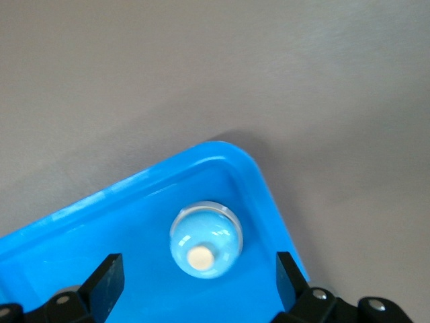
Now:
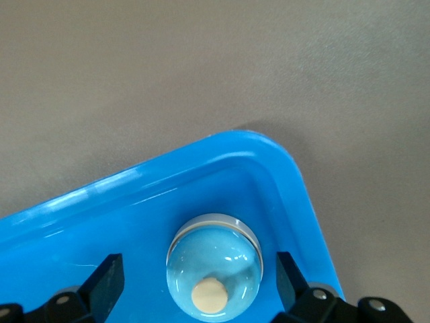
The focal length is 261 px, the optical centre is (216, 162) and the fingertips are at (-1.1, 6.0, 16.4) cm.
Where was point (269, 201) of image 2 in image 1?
[243, 190]
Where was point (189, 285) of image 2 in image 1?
[187, 252]
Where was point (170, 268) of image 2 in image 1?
[173, 241]
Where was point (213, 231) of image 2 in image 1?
[202, 214]
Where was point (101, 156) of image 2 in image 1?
[117, 164]
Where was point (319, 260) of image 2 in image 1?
[280, 237]
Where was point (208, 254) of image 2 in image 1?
[199, 230]
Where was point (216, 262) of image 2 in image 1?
[204, 235]
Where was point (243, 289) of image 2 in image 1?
[226, 253]
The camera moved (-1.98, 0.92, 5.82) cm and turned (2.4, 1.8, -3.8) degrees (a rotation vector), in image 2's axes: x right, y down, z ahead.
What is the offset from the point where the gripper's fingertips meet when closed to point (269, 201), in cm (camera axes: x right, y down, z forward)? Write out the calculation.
Same point in image 1: (243, 190)
Lens distortion: small
Corrected for the turn = (243, 190) rotated by (-2.4, -1.8, 3.8) degrees = (233, 202)
Disparity in x = 233 − 269 = -36 px
Pixels from centre = 233 − 216 = 17 px
Depth = (focal length × move right − pixels from centre × move ahead) ÷ disparity = (261 × (-1.98) − 17 × 5.82) ÷ (-36) = (-516.78 − 98.94) ÷ (-36) = -615.72 ÷ (-36) = 17.1 cm
Right of the camera = (x − centre x) × depth ÷ focal length = (269 − 216) × 17.1 ÷ 261 = 3.5 cm
Down from the camera = (y − centre y) × depth ÷ focal length = (201 − 162) × 17.1 ÷ 261 = 2.6 cm
Offset = (right, down, depth) − fingertips = (3.5, 2.6, 17.1) − (-1.1, 6.0, 16.4) = (4.6, -3.4, 0.7) cm
Is that point where the fingertips would close? no
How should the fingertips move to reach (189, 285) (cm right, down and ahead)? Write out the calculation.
Same point in image 1: (187, 252)
Lens distortion: small
Corrected for the turn = (187, 252) rotated by (-2.4, -1.8, 3.8) degrees = (172, 262)
Disparity in y = 262 − 285 = -23 px
Pixels from centre = 262 − 162 = 100 px
Depth = (focal length × move down − pixels from centre × move ahead) ÷ disparity = (261 × 0.92 − 100 × 5.82) ÷ (-23) = (240.12 − 582) ÷ (-23) = -341.88 ÷ (-23) = 14.9 cm
Right of the camera = (x − centre x) × depth ÷ focal length = (189 − 216) × 14.9 ÷ 261 = -1.5 cm
Down from the camera = (y − centre y) × depth ÷ focal length = (285 − 162) × 14.9 ÷ 261 = 7.0 cm
Offset = (right, down, depth) − fingertips = (-1.5, 7.0, 14.9) − (-1.1, 6.0, 16.4) = (-0.4, 1.0, -1.5) cm
Is that point where the fingertips would close? yes
